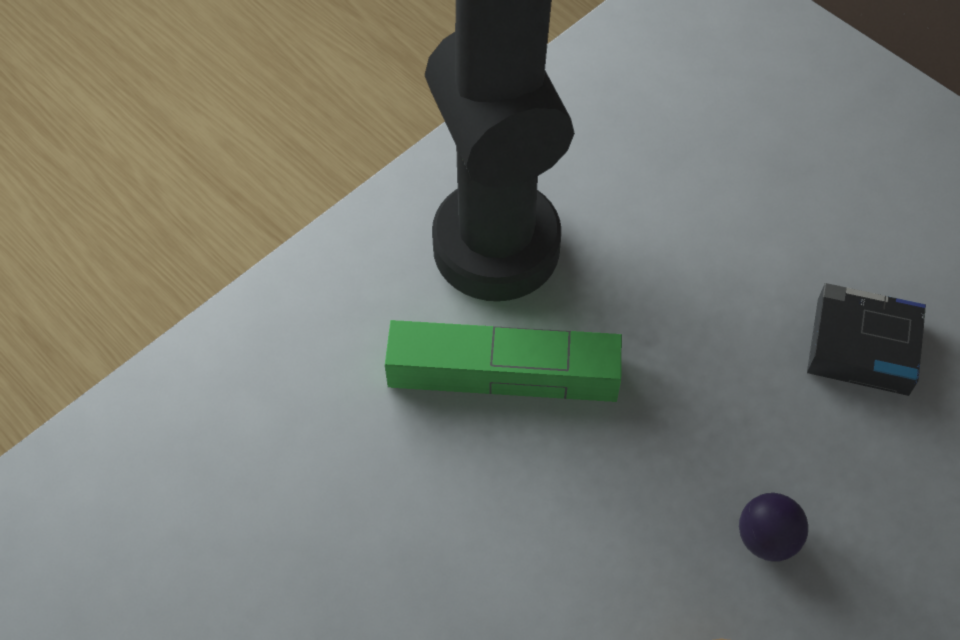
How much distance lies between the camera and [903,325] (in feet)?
3.321

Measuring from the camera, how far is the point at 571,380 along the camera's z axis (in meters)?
0.982

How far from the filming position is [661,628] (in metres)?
0.913

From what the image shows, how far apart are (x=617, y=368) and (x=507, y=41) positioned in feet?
0.939

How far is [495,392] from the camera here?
3.310 ft

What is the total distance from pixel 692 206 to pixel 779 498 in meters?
0.302

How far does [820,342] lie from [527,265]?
0.244 meters

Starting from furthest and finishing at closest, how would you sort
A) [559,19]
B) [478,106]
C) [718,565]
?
[559,19] → [718,565] → [478,106]

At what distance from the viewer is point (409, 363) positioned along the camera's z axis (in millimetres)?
983

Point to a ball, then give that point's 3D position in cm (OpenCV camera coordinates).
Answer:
(773, 527), at (21.1, 14.9, 90.2)

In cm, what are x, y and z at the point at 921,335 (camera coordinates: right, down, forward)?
(35.5, 1.2, 100.7)

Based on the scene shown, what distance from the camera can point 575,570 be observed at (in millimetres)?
936

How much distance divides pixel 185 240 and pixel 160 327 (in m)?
0.149

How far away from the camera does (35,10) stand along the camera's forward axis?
2076mm

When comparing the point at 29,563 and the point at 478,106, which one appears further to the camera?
the point at 29,563

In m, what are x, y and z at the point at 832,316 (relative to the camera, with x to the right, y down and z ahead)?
(0.286, -0.003, 1.017)

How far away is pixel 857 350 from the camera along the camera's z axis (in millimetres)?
1001

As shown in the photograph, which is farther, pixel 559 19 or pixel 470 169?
pixel 559 19
